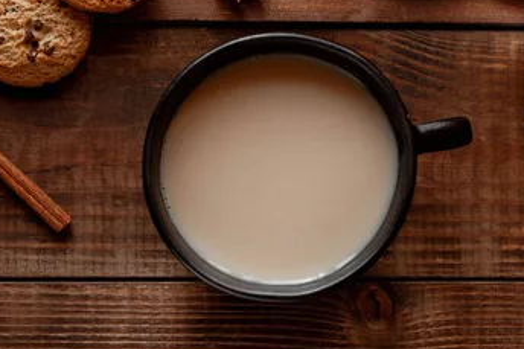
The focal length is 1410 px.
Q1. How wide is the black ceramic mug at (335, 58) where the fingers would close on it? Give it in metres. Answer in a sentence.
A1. My estimate is 0.110 metres.

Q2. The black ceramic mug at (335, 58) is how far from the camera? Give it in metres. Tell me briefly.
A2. About 0.599 metres from the camera.

